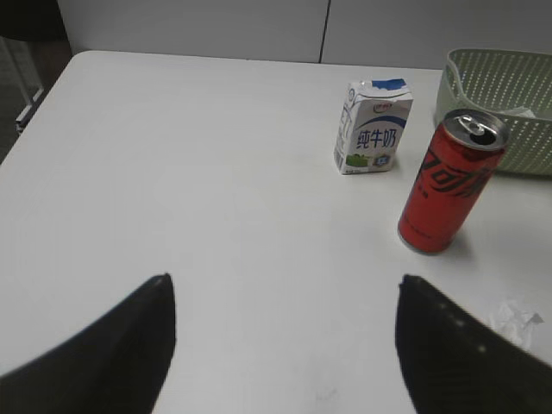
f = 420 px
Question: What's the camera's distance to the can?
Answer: ~0.360 m.

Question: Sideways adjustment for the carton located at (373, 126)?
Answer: Right 0.099 m.

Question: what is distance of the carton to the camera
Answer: ~0.454 m.

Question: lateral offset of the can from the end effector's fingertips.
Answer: Right 0.143 m.

